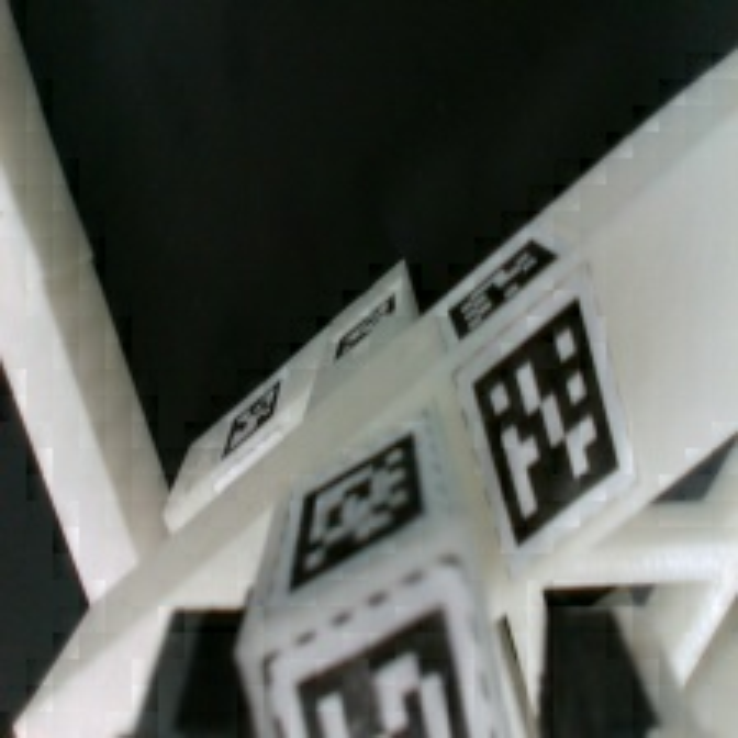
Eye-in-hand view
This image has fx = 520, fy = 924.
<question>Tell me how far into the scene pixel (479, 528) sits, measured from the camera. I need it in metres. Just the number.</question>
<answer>0.097</answer>
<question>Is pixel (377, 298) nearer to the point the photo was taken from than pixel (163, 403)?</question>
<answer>yes</answer>
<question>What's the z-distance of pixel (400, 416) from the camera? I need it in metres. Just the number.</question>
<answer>0.096</answer>
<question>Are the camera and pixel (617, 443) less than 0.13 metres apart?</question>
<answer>yes</answer>
